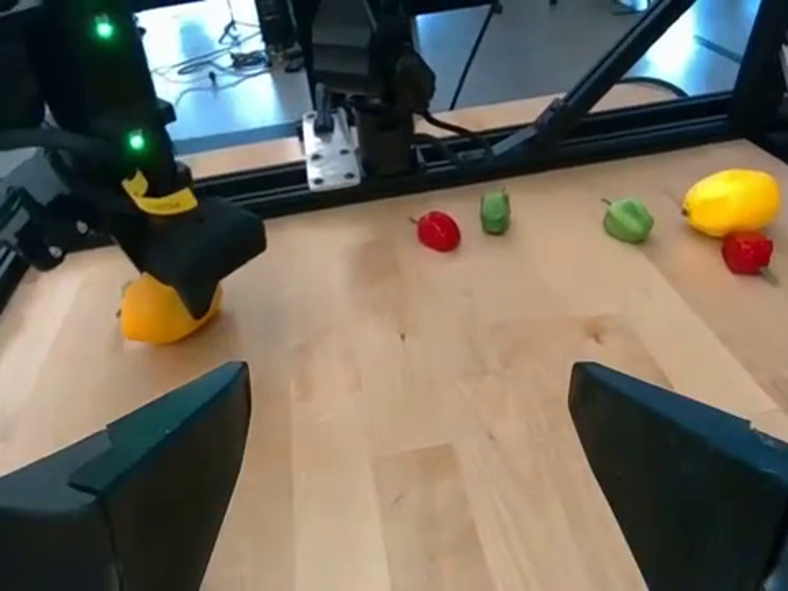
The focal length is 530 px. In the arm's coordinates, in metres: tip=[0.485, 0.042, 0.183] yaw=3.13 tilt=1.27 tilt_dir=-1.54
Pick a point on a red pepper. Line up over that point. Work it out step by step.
Red pepper: pixel (746, 245)
Where the gripper would land: below the image
Error right in the image ≈ 0.239 m
Error up in the image ≈ 0.249 m
Image right, in the arm's axes = (cos(yaw), sin(yaw)) = (cos(3.13), sin(3.13)) = (-1.000, 0.012)
Image up, in the arm's axes = (-sin(yaw), cos(yaw)) = (-0.012, -1.000)
Move = error right × image right + error up × image up = 0.239 × (-1.000, 0.012) + 0.249 × (-0.012, -1.000) = (-0.242, -0.246) m
Target = tip + move = (0.485, 0.042) + (-0.242, -0.246) = (0.243, -0.204) m
Distance to move = √((-0.242)² + (-0.246)²) = 0.345 m
Lined up to begin with (within 0.02 m)? 0.345 ≥ 0.02, so no
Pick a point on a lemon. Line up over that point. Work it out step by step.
Lemon: pixel (731, 204)
Where the gripper would land: below the image
Error right in the image ≈ 0.241 m
Error up in the image ≈ 0.280 m
Image right, in the arm's axes = (cos(yaw), sin(yaw)) = (cos(3.13), sin(3.13)) = (-1.000, 0.012)
Image up, in the arm's axes = (-sin(yaw), cos(yaw)) = (-0.012, -1.000)
Move = error right × image right + error up × image up = 0.241 × (-1.000, 0.012) + 0.280 × (-0.012, -1.000) = (-0.244, -0.277) m
Target = tip + move = (0.485, 0.042) + (-0.244, -0.277) = (0.241, -0.235) m
Distance to move = √((-0.244)² + (-0.277)²) = 0.369 m
Lined up to begin with (within 0.02 m)? 0.369 ≥ 0.02, so no
